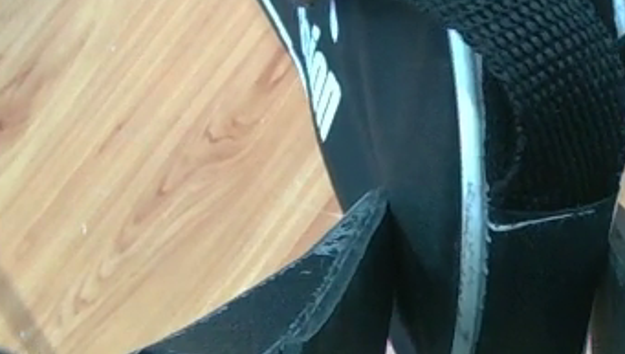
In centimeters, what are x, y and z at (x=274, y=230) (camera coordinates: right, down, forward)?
(-1.7, 2.6, 40.9)

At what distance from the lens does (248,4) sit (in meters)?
0.490

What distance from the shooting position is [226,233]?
42.7cm

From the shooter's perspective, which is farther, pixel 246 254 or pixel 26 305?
pixel 26 305

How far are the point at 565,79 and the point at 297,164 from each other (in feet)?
1.071

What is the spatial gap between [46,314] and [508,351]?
1.342 feet

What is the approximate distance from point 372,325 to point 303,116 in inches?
12.69

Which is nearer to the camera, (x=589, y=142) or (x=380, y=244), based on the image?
(x=589, y=142)

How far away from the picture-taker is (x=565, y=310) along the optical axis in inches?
4.52

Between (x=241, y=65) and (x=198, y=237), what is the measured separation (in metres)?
0.102

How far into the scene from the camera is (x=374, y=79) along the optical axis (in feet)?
0.406

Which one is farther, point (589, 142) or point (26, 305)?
point (26, 305)

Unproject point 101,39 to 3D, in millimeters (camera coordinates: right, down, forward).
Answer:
(-136, -92, 566)

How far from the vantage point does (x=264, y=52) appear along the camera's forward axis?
46.4 centimetres

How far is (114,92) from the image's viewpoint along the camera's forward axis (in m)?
0.532

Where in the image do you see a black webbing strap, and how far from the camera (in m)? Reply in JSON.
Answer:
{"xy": [497, 2], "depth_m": 0.091}

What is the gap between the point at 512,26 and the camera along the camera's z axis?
9.0cm

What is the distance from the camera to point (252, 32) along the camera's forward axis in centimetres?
47.6
